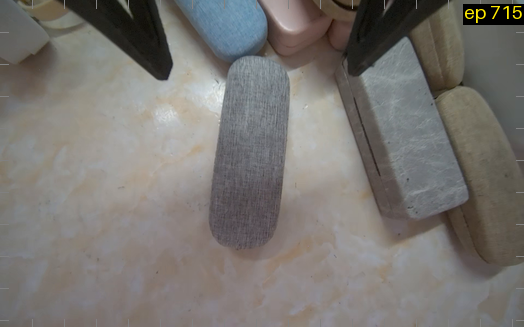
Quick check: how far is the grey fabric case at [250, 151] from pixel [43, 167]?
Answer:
0.194 metres
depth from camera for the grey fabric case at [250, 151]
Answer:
0.156 metres
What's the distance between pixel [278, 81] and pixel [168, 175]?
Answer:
0.135 metres
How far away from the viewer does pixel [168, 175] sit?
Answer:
0.179 metres
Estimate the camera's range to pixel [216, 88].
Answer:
0.195 metres
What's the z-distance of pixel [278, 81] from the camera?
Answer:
0.170 metres
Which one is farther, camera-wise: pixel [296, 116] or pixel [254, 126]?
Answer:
Pixel [296, 116]
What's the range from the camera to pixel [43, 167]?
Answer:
0.170 metres
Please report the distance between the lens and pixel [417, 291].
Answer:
0.185 metres
